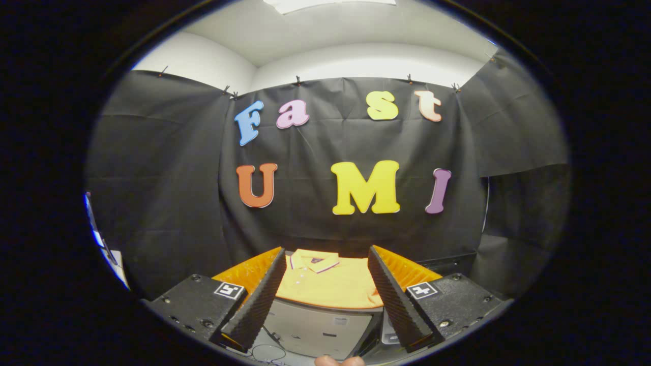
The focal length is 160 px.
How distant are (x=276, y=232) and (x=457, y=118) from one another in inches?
58.57

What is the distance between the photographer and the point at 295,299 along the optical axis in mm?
280

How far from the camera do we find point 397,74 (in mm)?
834

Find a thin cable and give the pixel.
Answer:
(267, 351)

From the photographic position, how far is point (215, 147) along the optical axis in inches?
35.36

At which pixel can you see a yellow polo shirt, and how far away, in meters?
(325, 285), 0.352 meters

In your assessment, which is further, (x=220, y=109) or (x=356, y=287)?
(x=220, y=109)

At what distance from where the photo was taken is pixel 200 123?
732 millimetres

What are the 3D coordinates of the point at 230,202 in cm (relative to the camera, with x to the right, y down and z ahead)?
(-67.1, 12.5, 94.7)

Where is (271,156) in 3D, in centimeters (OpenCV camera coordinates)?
(-35.7, -20.7, 94.6)

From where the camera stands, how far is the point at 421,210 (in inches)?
32.86

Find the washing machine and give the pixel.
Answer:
(315, 330)

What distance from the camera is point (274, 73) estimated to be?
3.436 feet

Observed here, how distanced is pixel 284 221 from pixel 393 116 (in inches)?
38.91

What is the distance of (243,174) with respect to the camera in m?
0.965

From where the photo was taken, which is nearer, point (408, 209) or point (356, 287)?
point (356, 287)

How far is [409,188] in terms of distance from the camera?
0.845m

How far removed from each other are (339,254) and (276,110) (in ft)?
3.747

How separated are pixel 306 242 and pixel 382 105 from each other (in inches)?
42.15

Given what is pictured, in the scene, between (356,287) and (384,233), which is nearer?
(356,287)
